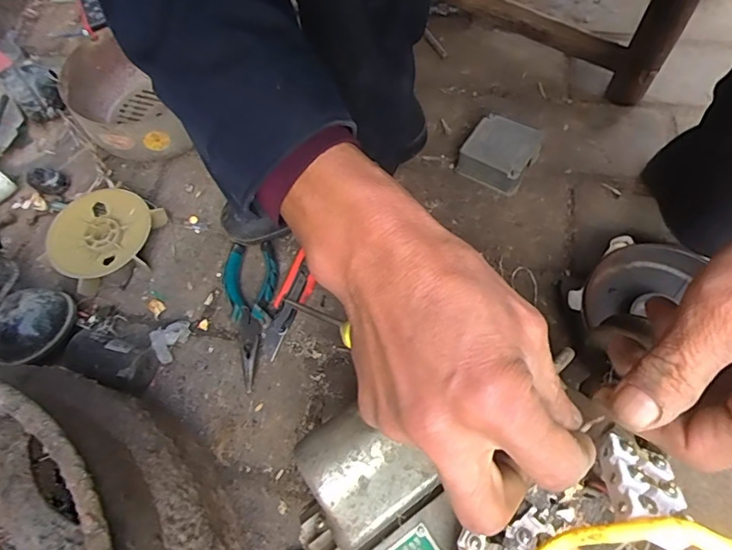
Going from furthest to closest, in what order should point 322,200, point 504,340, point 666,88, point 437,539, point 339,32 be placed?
point 666,88
point 339,32
point 437,539
point 322,200
point 504,340

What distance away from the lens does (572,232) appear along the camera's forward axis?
0.53m

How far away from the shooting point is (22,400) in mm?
316

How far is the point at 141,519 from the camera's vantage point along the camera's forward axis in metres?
0.32

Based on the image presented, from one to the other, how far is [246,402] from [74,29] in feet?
2.25

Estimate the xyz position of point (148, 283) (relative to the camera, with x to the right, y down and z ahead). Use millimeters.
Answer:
(-243, 9, 539)

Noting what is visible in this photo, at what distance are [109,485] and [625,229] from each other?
530 millimetres

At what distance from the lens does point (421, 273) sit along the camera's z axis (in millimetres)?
199

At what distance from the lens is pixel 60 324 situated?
487mm

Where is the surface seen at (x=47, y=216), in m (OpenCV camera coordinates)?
(-0.398, -0.074, 0.604)

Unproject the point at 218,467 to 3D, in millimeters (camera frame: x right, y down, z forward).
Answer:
(-134, 175, 438)

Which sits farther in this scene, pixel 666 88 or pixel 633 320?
pixel 666 88

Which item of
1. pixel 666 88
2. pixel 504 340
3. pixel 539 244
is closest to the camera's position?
pixel 504 340

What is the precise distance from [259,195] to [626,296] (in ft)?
1.32

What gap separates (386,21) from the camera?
0.36m

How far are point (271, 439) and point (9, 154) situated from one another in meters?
0.53

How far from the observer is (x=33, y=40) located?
74.1cm

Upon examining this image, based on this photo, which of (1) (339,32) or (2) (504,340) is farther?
(1) (339,32)

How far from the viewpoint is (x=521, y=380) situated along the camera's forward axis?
18.0 cm

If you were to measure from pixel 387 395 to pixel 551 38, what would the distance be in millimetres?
596

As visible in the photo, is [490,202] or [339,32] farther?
[490,202]

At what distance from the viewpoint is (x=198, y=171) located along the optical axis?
1.982ft

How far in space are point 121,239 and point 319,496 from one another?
16.19 inches
